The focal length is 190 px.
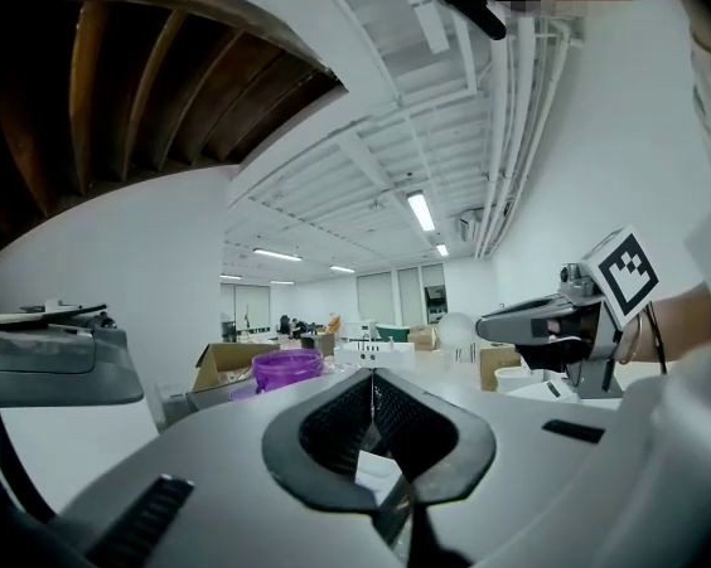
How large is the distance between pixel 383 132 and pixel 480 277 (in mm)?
4412

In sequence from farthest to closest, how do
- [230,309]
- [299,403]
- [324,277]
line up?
[324,277] > [230,309] > [299,403]

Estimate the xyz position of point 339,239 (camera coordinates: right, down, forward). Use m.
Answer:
(-0.341, -0.938, 3.984)

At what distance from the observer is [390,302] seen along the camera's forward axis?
573.2cm

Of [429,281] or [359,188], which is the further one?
[429,281]

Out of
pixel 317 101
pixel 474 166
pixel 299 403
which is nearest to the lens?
pixel 299 403

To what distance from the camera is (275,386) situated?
35.0 cm

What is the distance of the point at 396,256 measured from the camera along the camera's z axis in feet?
17.611

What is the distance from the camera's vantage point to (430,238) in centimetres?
416.6

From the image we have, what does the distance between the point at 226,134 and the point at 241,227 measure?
2265mm

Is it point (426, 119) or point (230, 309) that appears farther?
point (230, 309)

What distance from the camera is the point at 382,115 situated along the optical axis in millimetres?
1008

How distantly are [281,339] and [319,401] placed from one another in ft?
19.628

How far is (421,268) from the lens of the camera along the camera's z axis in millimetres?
5395

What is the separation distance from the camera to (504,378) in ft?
5.969

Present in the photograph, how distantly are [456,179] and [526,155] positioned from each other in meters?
1.011

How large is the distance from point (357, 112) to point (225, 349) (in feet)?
5.729

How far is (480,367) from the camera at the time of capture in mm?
2301

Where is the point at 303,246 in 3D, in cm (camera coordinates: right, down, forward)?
(-119.2, -85.0, 421.0)

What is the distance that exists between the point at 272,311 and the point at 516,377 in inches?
231.22

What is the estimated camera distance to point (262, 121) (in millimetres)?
1157

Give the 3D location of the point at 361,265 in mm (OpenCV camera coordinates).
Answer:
(157, -535, 5370)

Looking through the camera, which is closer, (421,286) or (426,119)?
(426,119)
